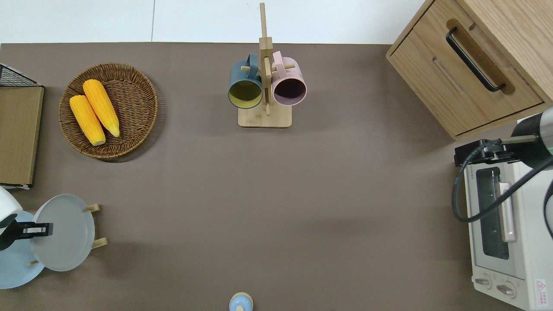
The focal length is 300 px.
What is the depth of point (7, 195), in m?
0.519
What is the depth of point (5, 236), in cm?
54.4
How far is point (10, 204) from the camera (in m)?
0.512
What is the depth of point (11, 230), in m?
0.555
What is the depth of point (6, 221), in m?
0.512
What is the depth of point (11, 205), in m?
0.512
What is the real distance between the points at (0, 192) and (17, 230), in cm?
9.8
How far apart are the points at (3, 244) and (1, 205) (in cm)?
9.1
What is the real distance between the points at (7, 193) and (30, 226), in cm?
10.8
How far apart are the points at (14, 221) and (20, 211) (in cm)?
7.5
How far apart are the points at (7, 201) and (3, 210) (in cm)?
1.6
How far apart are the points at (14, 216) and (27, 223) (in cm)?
12.2
